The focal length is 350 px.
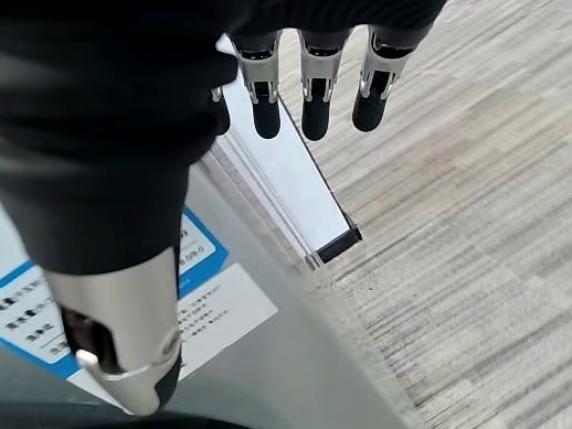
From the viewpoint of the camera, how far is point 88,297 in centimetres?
6.6

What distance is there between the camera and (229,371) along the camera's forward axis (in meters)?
0.134

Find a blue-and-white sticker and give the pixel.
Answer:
[200,258]

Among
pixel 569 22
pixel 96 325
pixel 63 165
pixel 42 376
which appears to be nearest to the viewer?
pixel 63 165

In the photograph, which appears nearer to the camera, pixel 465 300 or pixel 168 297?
pixel 168 297

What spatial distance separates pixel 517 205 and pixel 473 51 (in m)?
0.699

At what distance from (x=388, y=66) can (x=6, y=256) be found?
0.142 meters

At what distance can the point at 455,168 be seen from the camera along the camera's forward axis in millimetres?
829

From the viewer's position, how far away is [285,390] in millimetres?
152

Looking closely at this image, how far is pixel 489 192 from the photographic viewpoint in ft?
2.413

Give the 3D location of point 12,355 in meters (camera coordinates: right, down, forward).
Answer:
(-0.080, 0.042, 0.103)

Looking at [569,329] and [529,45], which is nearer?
[569,329]

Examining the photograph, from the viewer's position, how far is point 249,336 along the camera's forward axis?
13.0 cm

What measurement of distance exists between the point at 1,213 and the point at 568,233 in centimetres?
75.0

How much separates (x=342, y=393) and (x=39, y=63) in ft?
0.569

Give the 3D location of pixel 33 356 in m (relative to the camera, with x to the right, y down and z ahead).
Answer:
(-0.076, 0.043, 0.105)

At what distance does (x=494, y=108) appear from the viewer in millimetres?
907

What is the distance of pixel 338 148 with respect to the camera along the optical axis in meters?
1.145
